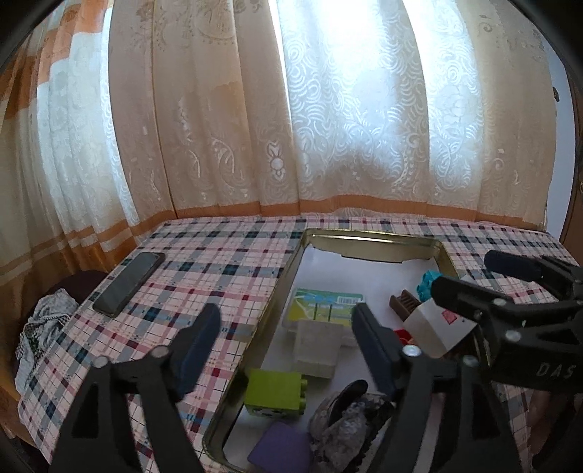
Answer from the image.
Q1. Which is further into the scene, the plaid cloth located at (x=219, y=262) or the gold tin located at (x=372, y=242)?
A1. the plaid cloth

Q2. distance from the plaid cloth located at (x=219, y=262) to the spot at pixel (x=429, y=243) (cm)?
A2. 31.9 cm

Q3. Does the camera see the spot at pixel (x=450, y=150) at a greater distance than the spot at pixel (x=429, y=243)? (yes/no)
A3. yes

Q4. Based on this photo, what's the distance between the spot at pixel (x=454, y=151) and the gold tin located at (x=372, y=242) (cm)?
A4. 28.9 cm

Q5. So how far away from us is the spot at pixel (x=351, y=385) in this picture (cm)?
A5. 11.9 cm

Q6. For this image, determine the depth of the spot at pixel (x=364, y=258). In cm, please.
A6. 30.8 cm

